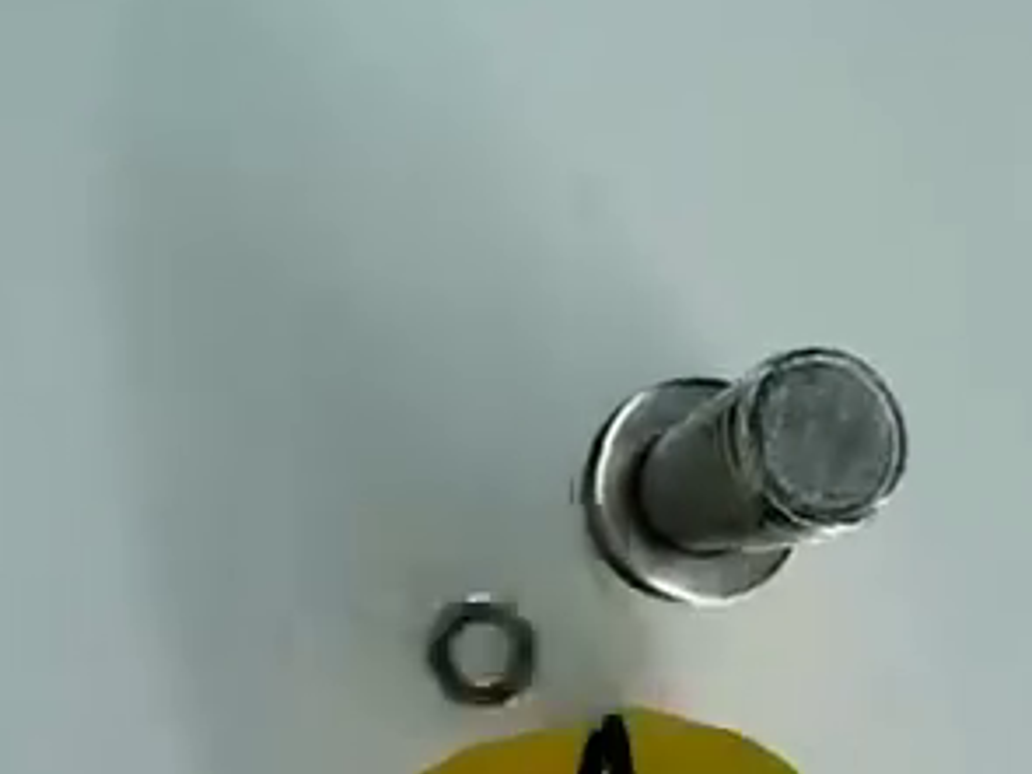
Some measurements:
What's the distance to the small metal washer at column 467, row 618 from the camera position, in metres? 0.122 metres
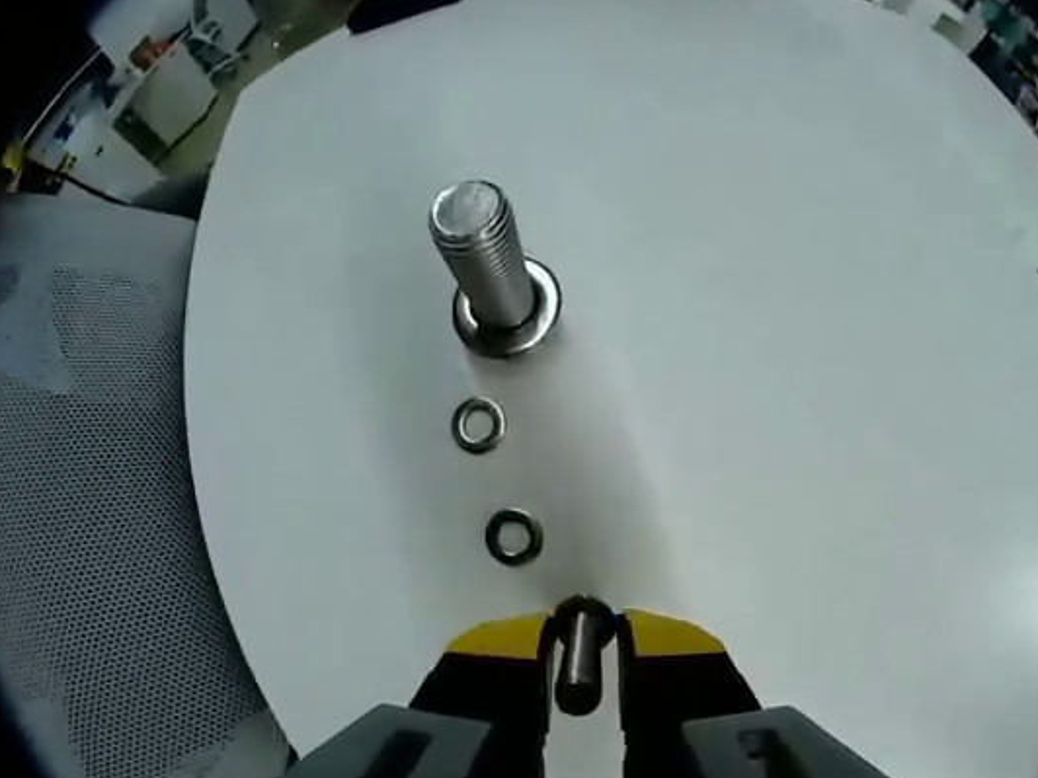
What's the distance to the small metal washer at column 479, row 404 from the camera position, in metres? 0.141 metres
